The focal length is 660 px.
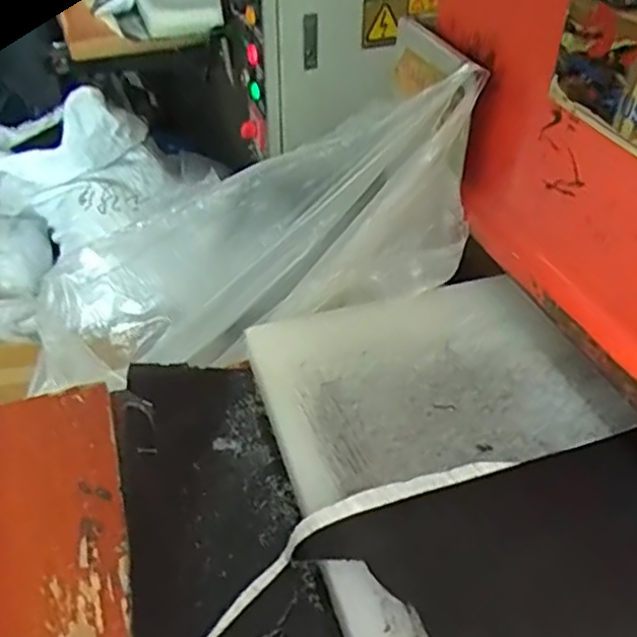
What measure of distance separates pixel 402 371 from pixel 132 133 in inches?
40.59

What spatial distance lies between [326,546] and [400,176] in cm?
35.6

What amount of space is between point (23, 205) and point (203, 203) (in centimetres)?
70.2

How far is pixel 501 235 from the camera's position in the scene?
2.164 feet

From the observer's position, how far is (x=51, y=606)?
1.468 ft

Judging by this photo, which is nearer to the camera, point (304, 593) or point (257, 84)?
point (304, 593)

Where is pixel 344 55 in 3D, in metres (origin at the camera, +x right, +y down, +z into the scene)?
(0.043, -0.423, 1.058)

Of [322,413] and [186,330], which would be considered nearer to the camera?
[322,413]

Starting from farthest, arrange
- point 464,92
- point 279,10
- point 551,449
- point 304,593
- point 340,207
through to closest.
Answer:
point 279,10, point 340,207, point 464,92, point 551,449, point 304,593

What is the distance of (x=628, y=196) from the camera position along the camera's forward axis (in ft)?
1.64

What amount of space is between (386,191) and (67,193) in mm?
838

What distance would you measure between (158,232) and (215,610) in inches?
17.95

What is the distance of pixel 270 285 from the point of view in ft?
2.40

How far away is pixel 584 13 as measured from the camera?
488 millimetres

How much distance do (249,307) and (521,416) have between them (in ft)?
1.06

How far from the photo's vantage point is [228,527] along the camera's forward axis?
51.4cm

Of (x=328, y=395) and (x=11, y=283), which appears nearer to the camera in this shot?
(x=328, y=395)

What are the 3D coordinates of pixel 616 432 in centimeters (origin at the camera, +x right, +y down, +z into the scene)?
(24.5, 9.4, 54.3)

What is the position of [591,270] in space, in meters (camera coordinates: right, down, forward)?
(0.229, -0.040, 0.551)

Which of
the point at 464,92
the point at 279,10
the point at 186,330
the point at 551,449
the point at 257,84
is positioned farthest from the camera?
the point at 257,84

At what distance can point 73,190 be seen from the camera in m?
1.26

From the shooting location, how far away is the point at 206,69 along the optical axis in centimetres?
129.9

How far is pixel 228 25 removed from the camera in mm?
1159
